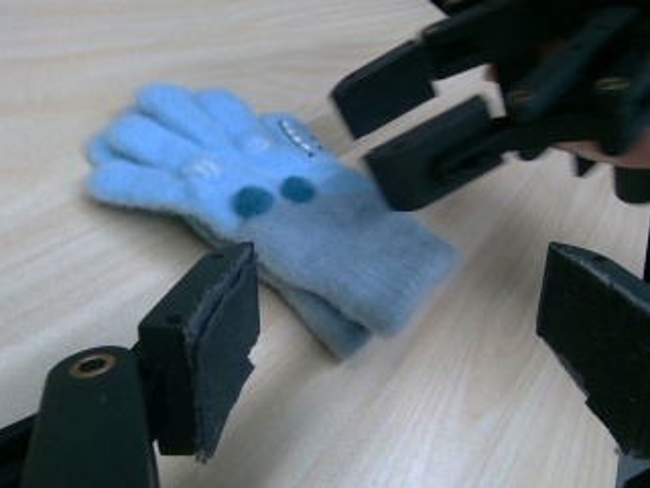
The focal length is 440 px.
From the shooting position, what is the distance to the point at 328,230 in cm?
15.4

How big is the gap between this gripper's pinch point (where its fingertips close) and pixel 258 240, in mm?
54

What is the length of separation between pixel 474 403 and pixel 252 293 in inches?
4.59

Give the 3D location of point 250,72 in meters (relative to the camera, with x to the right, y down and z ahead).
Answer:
(-0.039, -0.092, 0.239)

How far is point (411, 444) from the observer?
0.492 ft

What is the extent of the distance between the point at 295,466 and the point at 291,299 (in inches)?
2.07

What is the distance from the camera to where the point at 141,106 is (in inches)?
6.95

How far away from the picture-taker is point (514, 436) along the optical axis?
0.17 metres

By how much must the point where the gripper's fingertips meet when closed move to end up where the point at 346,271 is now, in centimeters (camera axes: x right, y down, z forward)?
(-1.2, 0.1, 3.3)

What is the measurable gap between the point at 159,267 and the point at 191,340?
90 mm

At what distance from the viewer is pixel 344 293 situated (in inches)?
5.63

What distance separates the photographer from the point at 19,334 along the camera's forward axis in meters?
0.12

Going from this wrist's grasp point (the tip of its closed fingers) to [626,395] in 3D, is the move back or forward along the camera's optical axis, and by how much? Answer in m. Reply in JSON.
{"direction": "back", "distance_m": 0.042}

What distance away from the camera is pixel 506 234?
9.88 inches

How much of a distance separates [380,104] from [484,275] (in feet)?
0.34

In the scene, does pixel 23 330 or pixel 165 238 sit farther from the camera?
pixel 165 238

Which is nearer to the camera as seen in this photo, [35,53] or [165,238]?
[165,238]

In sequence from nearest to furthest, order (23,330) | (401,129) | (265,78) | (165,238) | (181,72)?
(23,330)
(165,238)
(181,72)
(265,78)
(401,129)

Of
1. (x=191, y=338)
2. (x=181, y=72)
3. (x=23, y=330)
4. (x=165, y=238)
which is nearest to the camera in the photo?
(x=191, y=338)

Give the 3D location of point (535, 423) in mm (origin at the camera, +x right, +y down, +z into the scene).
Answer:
(88, 75, 176)

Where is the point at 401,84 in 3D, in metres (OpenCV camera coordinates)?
(0.031, -0.064, 0.175)

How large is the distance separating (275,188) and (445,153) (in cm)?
6.2

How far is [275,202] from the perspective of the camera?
0.507 feet

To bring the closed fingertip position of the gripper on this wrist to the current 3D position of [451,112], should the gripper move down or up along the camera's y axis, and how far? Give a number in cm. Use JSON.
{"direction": "up", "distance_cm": 4.6}

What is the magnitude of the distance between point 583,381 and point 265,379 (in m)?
0.10

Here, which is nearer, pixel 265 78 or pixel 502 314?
pixel 502 314

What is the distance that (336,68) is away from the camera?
281mm
